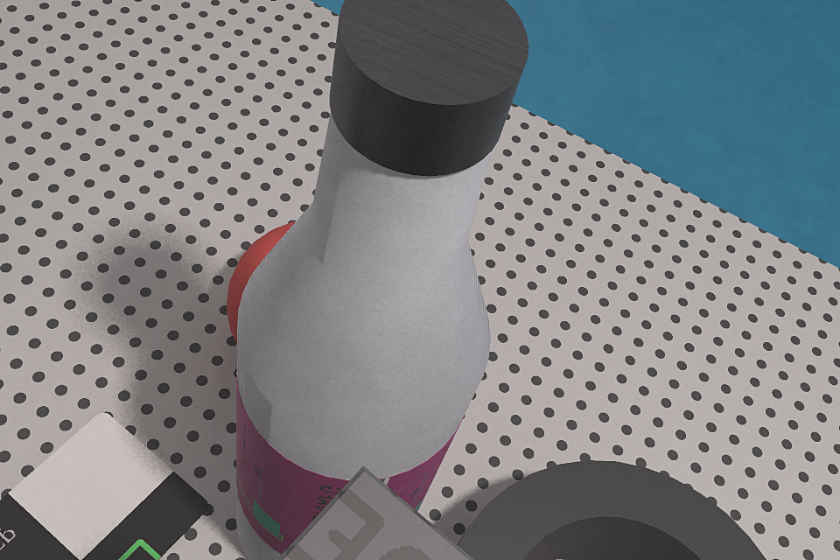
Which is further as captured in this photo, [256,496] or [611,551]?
[611,551]

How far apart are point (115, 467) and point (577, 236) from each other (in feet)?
0.707

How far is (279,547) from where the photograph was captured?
0.289 m

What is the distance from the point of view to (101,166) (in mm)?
406

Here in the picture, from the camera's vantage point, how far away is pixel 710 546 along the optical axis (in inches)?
12.13

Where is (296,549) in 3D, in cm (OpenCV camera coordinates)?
(-1.7, 3.7, 13.3)

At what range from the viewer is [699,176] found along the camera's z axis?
1511 mm

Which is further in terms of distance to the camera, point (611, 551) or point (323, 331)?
point (611, 551)

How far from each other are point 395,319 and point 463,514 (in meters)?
0.180

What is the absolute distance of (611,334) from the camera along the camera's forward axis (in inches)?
15.85

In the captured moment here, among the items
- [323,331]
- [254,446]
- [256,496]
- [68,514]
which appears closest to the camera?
[323,331]

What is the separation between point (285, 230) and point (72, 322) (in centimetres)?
9.4

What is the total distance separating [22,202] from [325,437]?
237 millimetres

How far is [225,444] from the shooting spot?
1.149ft

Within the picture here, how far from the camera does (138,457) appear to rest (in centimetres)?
34.2

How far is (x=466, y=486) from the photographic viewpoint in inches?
14.04

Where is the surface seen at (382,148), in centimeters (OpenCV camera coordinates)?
(-0.6, -2.1, 15.2)
